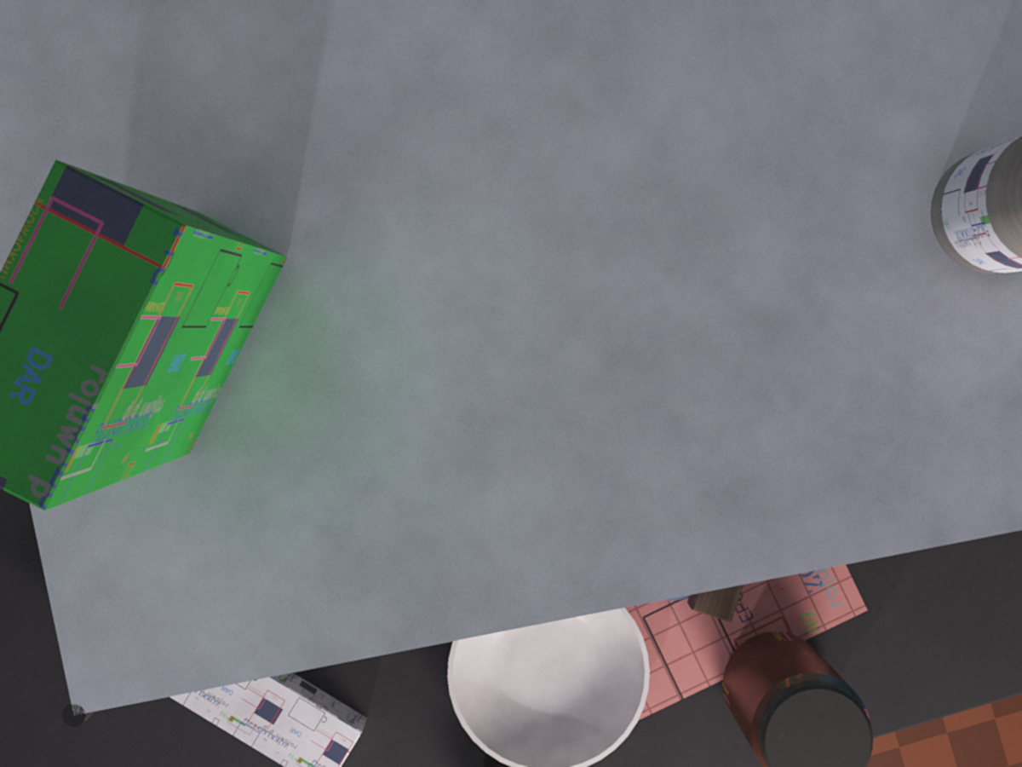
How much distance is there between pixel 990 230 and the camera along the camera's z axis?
51.3 centimetres

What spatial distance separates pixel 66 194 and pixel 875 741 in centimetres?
159.5

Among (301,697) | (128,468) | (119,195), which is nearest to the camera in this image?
(119,195)

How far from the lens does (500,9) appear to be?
57.4 cm

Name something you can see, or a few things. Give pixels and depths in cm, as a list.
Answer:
- bowl [552, 689]: 101.2 cm
- jar [795, 705]: 86.9 cm

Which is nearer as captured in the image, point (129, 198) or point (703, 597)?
point (129, 198)

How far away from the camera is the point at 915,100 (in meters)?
0.57

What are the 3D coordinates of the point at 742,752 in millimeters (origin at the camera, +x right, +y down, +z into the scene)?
(154, 245, 1018)

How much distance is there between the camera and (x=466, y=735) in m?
1.02

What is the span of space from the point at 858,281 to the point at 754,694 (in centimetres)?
39.9

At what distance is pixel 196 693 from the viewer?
98.0 centimetres

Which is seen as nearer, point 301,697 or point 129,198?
point 129,198

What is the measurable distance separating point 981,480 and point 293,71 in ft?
0.99

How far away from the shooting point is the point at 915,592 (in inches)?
39.91

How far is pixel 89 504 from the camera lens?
0.58 m

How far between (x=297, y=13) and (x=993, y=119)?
26.4cm

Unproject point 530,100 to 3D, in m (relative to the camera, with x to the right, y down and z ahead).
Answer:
(0.007, -0.106, 0.575)

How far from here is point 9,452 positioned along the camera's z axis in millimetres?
398
